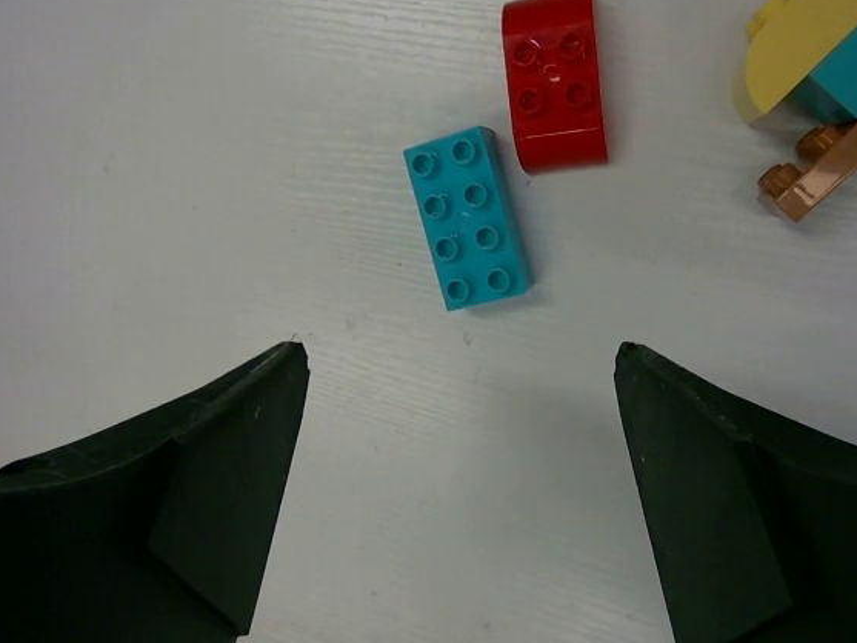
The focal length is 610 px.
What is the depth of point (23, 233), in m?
0.31
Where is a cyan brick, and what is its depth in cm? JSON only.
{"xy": [468, 219], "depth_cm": 22.2}
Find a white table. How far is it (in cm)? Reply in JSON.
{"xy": [154, 89], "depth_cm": 27.4}
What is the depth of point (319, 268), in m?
0.26
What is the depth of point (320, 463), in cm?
27.7
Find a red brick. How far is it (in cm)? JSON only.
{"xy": [557, 77], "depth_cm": 20.6}
